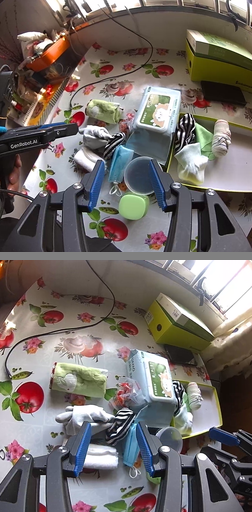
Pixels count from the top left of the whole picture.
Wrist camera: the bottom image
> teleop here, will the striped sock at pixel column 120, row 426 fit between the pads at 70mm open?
Yes
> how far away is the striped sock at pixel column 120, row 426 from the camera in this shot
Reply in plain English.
Measured from the camera, the striped sock at pixel column 120, row 426 is 219mm away.
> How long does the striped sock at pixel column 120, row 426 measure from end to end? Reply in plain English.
The estimated length of the striped sock at pixel column 120, row 426 is 77mm.
